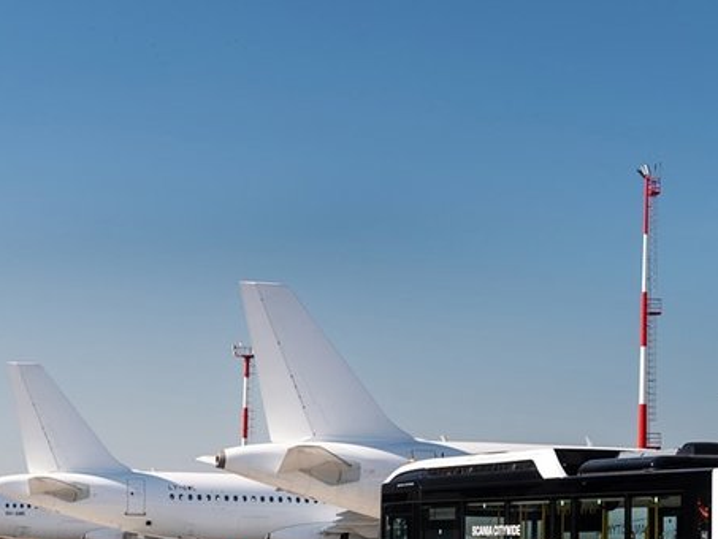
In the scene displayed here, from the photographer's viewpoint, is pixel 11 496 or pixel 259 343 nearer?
pixel 259 343

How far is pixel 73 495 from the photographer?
7683 centimetres

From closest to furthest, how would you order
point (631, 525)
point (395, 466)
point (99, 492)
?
1. point (631, 525)
2. point (395, 466)
3. point (99, 492)

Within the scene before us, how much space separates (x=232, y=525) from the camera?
257ft

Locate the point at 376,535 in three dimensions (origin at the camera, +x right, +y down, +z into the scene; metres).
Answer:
(0.74, 11.46, 72.58)

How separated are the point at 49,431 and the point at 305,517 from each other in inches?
492

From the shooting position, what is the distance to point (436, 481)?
26.8 metres

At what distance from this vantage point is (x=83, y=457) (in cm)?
7952

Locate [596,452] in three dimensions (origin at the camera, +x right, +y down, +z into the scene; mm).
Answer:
(3513, 2709, 24710)

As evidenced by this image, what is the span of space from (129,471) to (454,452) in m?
24.9

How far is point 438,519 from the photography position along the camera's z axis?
26479mm

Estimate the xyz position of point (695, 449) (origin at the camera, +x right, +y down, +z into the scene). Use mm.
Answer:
(4565, 2445, 22620)

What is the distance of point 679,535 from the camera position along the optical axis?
21.2 metres

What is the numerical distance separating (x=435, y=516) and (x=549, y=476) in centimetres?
307

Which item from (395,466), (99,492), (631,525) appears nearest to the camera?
(631,525)

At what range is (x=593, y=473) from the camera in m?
23.2

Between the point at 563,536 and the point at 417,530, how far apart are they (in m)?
4.12

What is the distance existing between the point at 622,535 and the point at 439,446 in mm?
37164

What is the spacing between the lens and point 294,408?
5587 centimetres

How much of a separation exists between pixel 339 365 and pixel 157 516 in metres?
25.3

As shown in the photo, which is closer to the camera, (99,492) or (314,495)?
(314,495)

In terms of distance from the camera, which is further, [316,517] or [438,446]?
[316,517]

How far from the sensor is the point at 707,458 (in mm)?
21803
